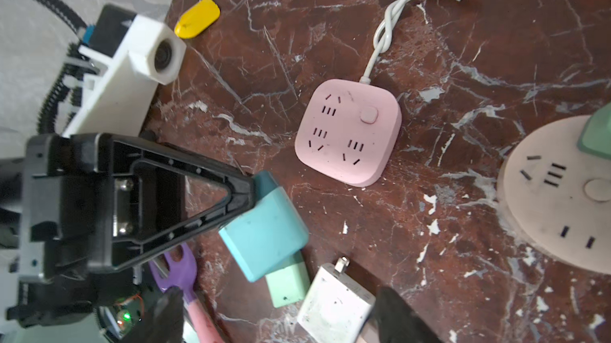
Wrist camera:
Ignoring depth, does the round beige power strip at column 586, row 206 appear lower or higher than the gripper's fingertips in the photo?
higher

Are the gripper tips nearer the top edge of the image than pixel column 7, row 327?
yes

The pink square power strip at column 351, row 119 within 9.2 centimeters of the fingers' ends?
no

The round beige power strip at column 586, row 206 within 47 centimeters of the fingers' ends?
yes

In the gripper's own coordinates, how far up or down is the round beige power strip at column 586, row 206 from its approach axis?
down: 3.1 centimeters

